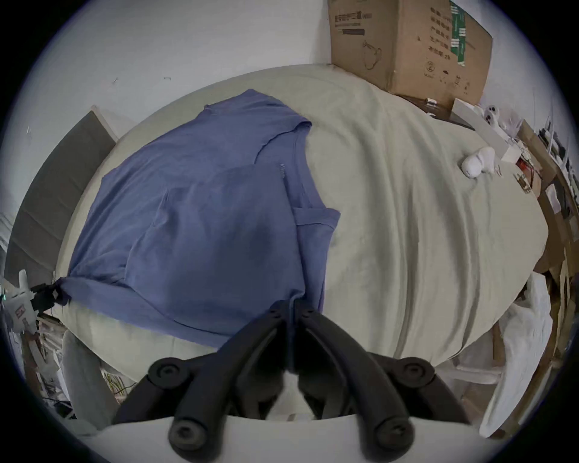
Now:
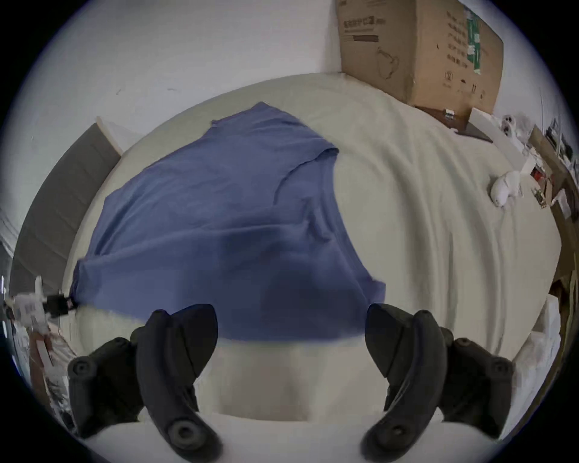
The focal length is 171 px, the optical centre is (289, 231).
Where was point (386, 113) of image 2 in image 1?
[365, 98]
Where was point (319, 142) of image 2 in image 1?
[296, 118]
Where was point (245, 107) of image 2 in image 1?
[236, 93]
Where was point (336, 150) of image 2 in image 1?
[310, 123]
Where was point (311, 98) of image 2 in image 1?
[297, 85]
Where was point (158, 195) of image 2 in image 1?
[154, 166]
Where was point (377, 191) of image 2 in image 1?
[342, 153]
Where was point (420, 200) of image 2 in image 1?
[382, 161]
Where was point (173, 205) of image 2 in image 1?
[168, 172]
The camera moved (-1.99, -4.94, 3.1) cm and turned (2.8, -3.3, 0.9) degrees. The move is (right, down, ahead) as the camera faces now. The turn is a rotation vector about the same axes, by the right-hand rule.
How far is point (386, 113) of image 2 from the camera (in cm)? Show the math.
Match in image 1: (365, 98)
Lens distortion: too large to triangulate
Depth by eye ≈ 28.5 cm
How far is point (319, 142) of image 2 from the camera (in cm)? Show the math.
Match in image 1: (296, 118)
Lens distortion: too large to triangulate
Depth by eye ≈ 23.3 cm
